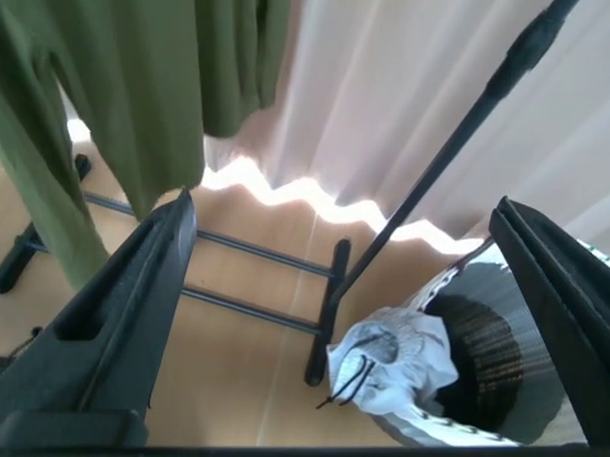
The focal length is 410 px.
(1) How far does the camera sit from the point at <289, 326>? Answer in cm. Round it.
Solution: Around 97 cm.
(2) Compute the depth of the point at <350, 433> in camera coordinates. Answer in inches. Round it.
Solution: It's about 36 in away.
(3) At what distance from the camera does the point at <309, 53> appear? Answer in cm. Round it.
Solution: I'd estimate 73 cm.
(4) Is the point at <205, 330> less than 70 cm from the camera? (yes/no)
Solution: No.
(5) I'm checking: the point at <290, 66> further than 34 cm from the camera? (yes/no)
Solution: Yes.
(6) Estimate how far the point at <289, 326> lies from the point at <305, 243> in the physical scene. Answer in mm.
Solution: The distance is about 216 mm.
